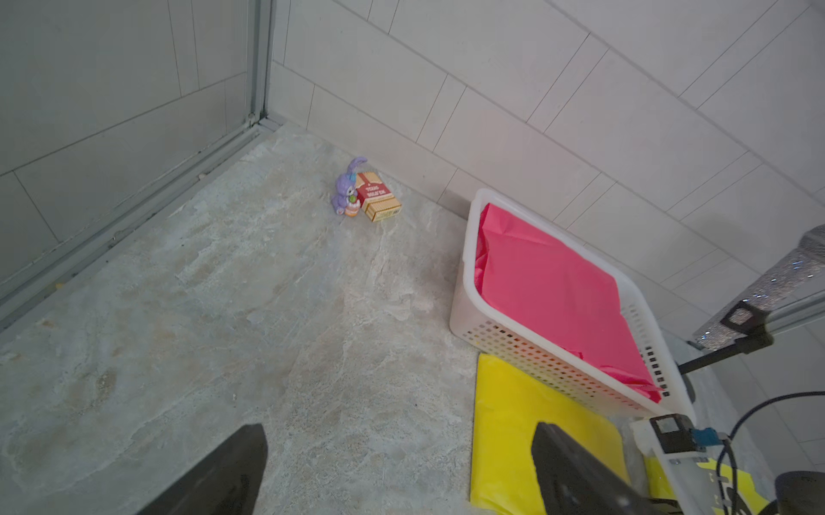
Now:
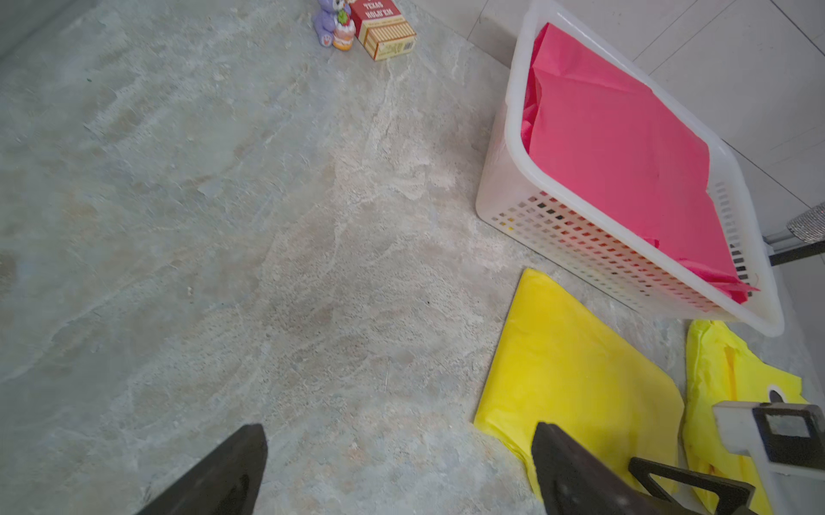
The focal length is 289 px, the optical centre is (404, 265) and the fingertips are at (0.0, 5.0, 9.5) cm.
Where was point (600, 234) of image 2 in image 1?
[539, 348]
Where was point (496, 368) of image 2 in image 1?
[477, 446]
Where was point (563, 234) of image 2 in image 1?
[516, 347]
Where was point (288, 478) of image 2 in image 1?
out of view
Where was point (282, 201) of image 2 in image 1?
[305, 325]
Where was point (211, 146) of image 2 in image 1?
[258, 286]
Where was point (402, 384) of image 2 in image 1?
[396, 479]
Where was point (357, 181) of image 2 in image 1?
[360, 308]
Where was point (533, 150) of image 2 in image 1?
[485, 289]
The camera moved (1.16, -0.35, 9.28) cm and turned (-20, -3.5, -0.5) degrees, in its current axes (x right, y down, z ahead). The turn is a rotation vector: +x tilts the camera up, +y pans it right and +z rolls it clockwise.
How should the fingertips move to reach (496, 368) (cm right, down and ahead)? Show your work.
In image 1: (477, 446)
Lens distortion: small, but non-square pixels can throw off triangulation
Depth by eye: about 26.6 cm
Right of the camera: about 8.6 cm
Down from the camera: about 8.9 cm
Offset = (right, down, depth) - fingertips = (8.6, 8.9, 26.6) - (0.0, 5.0, 9.5) = (8.6, 3.9, 17.1) cm
If I closed now, would that point be between the fingertips? no
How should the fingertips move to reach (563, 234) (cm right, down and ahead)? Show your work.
In image 1: (516, 347)
Lens distortion: small
Corrected for the turn = (516, 347) rotated by (20, 3.5, 0.5) degrees = (532, 246)
Shift in x = 532 - 563 = -31 px
Pixels from centre = 532 - 404 = 128 px
Depth = (focal length * move right - pixels from centre * move ahead) / shift = (289 * 1.16 - 128 * 9.28) / (-31) = (335.24 - 1187.84) / (-31) = -852.6 / (-31) = 27.5 cm
Right of the camera: about 15.2 cm
Down from the camera: about -2.8 cm
Offset = (right, down, depth) - fingertips = (15.2, -2.8, 27.5) - (0.0, 5.0, 9.5) = (15.2, -7.8, 18.0) cm
If I closed now, would that point be between the fingertips? no
